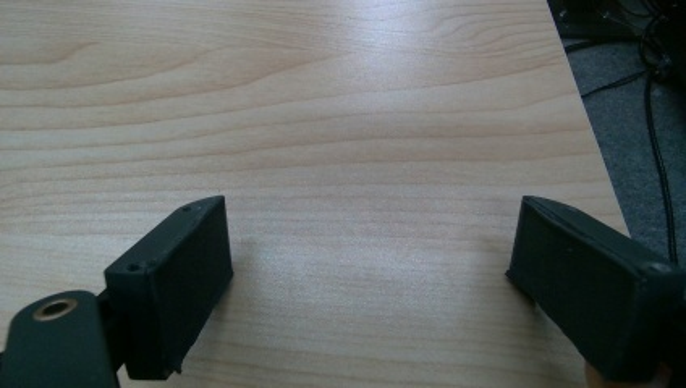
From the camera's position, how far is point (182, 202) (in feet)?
0.37

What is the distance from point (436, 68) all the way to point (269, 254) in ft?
0.32

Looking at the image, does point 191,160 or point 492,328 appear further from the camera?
point 191,160

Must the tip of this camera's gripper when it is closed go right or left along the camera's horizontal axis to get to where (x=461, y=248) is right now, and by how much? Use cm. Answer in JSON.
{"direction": "right", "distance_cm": 2.6}

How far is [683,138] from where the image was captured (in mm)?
992

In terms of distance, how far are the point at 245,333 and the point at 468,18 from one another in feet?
0.50

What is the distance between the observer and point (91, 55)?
14.4 cm

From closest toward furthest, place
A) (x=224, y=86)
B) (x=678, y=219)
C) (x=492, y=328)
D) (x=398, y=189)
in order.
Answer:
(x=492, y=328) → (x=398, y=189) → (x=224, y=86) → (x=678, y=219)

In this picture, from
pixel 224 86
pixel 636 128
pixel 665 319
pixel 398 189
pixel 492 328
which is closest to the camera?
pixel 665 319

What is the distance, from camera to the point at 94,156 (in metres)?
0.12

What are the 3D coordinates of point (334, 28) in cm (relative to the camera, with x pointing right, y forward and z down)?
(-0.4, 15.1, -7.1)

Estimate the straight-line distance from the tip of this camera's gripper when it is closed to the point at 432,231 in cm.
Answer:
2.0

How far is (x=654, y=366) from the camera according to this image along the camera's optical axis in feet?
0.20

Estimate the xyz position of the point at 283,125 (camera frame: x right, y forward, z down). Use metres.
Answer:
(-0.021, 0.126, -0.025)

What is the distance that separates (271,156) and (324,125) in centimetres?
2.2

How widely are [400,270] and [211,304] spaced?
0.168ft

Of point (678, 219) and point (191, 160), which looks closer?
point (191, 160)

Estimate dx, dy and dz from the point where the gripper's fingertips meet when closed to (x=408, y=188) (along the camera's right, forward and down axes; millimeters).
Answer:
(13, 1, -8)

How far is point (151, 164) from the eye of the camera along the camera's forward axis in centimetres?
11.9

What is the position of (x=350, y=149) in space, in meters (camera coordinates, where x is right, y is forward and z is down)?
(0.003, 0.121, -0.015)

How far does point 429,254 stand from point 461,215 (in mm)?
17

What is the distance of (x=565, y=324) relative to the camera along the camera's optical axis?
0.234 feet

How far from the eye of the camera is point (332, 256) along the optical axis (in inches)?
4.06

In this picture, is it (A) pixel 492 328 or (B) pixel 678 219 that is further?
(B) pixel 678 219

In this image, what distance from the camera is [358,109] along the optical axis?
0.425 feet

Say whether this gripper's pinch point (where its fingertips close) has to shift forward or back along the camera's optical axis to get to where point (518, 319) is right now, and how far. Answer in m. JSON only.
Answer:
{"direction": "back", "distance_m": 0.018}
